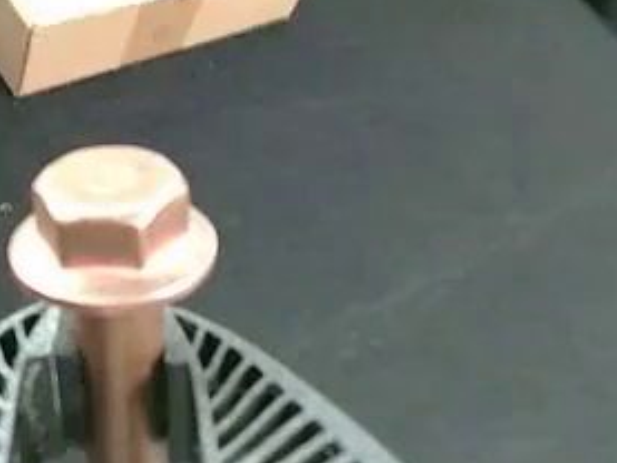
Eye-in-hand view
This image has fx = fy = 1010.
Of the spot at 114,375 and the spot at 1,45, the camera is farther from the spot at 1,45.
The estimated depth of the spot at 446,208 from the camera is 60.7 cm.
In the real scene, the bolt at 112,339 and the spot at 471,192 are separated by 52.4 cm, point to point.
